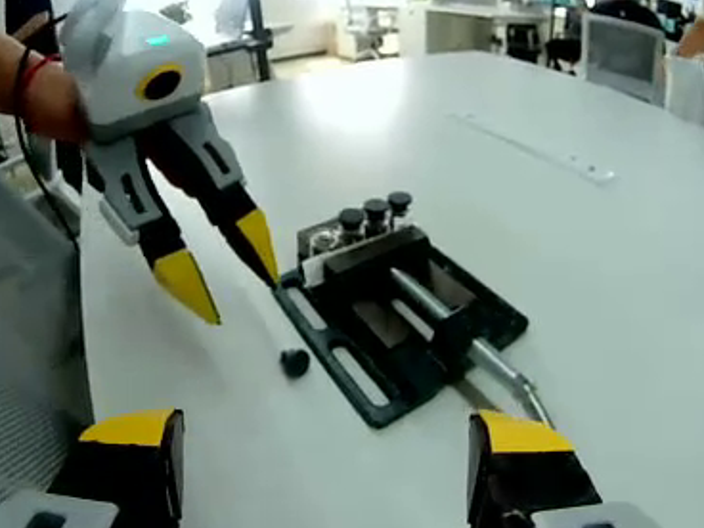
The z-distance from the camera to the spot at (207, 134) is 24.6 centimetres.
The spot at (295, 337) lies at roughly 28.5 centimetres from the camera.
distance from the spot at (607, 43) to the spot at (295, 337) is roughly 211.4 centimetres
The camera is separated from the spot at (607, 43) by 150.4 centimetres.
